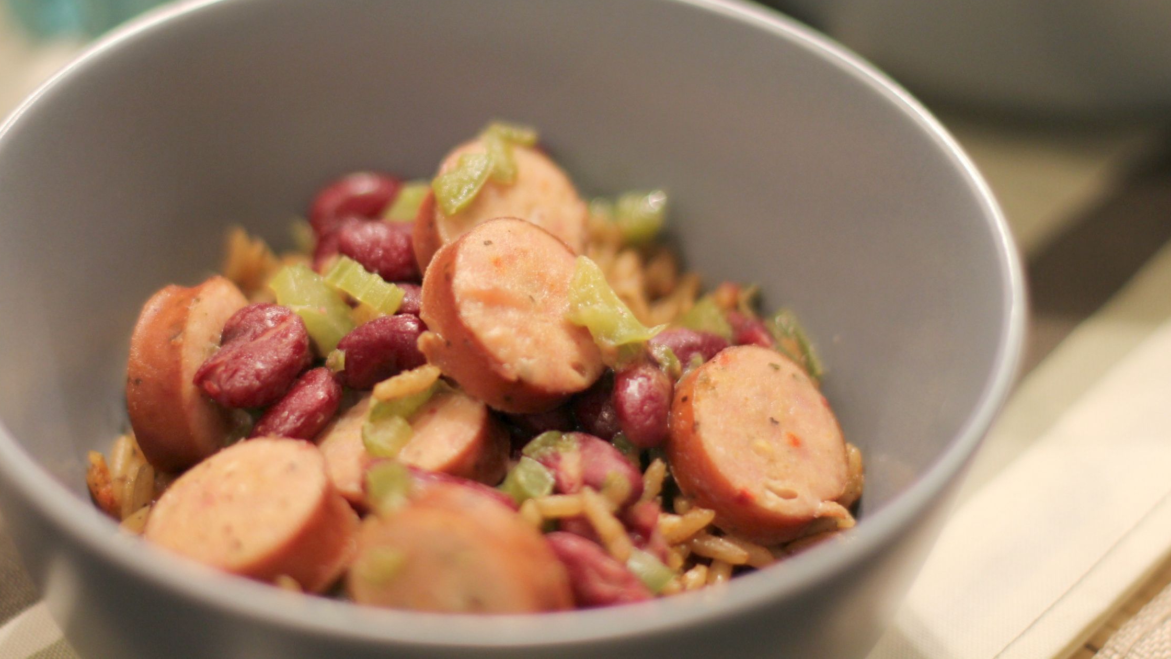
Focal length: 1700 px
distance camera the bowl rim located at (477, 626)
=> ~190 mm
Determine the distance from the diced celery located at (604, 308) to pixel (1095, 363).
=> ~107 mm
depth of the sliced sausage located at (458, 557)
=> ~206 mm
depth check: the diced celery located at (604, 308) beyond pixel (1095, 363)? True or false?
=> false
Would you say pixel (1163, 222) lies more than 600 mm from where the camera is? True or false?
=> false
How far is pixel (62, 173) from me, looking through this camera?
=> ~264 mm
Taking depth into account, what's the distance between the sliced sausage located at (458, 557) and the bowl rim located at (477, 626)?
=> ~17 mm
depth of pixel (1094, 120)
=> ~358 mm
